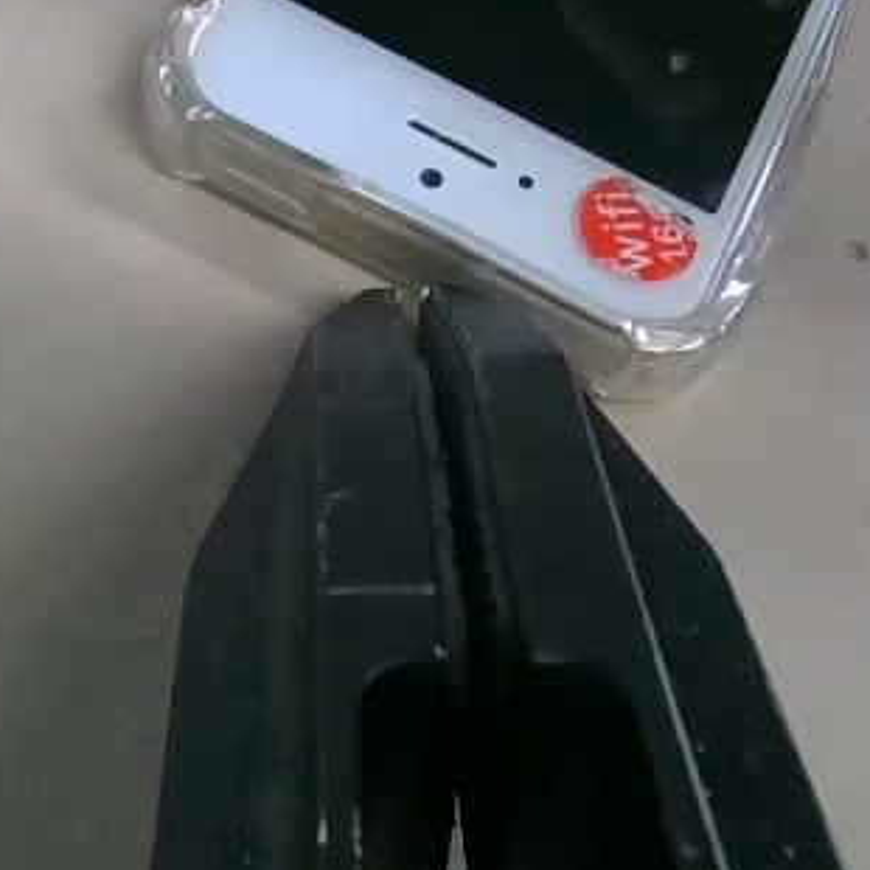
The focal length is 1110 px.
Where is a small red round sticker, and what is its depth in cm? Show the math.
Location: (632, 237)
Opposite edges: (581, 198), (683, 271)
Span in pixels = √((683 − 581)² + (271 − 198)²) = 125 px
Actual span ≈ 1.2 cm
Distance = focal length × actual span ÷ span in pixels = 1110 × 1.2 ÷ 125 = 10.7 cm
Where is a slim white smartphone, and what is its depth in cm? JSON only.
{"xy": [537, 12], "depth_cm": 11.3}
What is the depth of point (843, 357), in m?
0.110
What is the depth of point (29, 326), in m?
0.099
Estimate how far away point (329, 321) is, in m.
0.089
